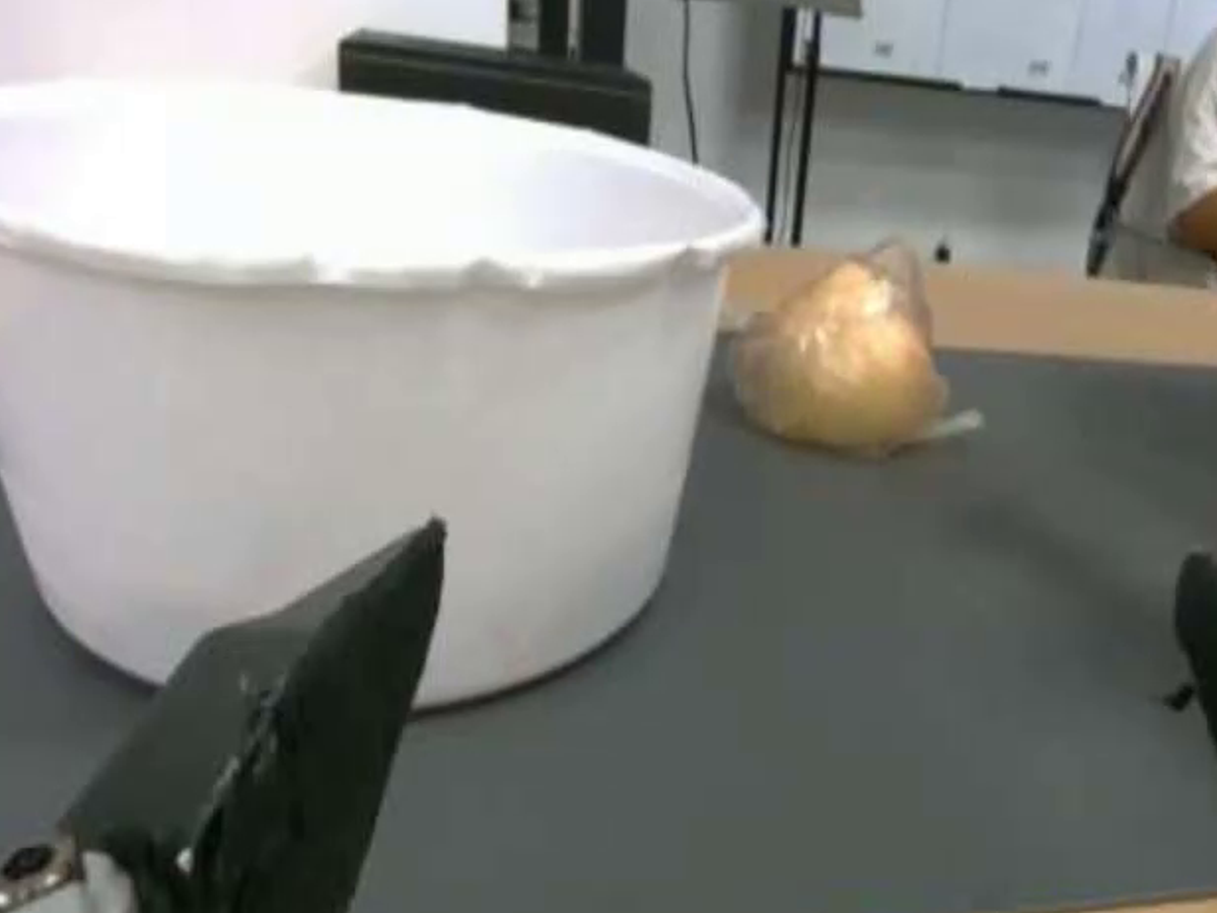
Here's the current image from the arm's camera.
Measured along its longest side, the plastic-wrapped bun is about 90 mm.
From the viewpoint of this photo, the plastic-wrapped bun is 423 mm away.
